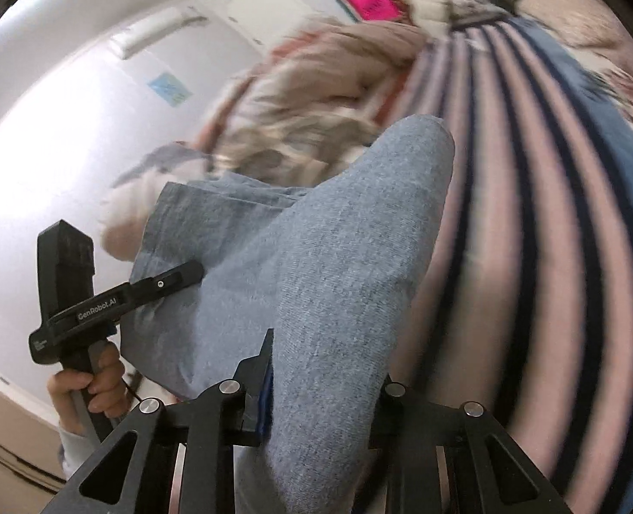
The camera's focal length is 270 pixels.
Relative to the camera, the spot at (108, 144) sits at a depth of 1.63 m.
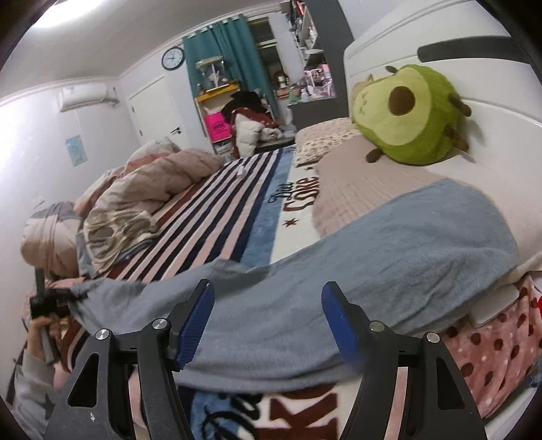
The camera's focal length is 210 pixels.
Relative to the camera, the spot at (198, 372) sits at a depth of 0.21 m.
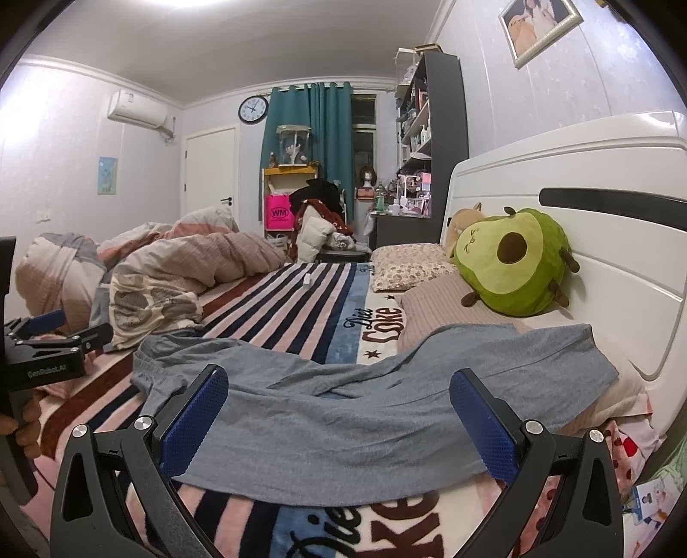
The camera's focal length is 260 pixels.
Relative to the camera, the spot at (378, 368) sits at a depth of 0.50 m.
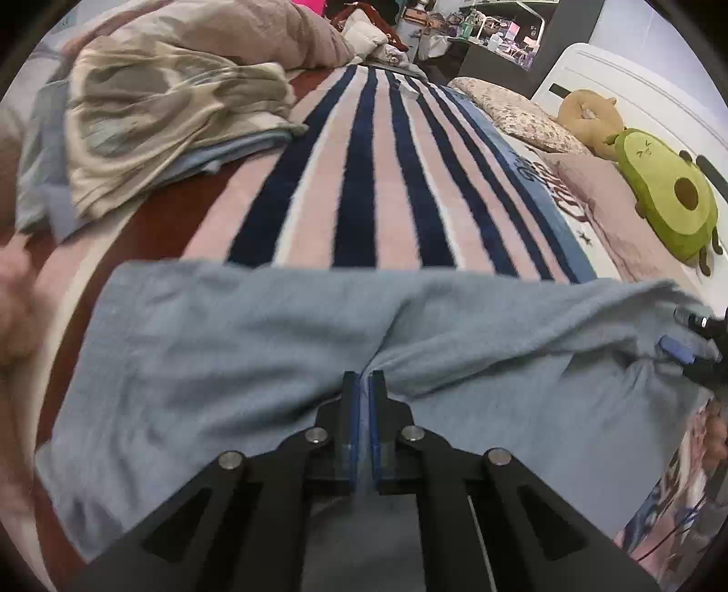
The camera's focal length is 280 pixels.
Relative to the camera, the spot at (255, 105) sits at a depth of 0.24 m.
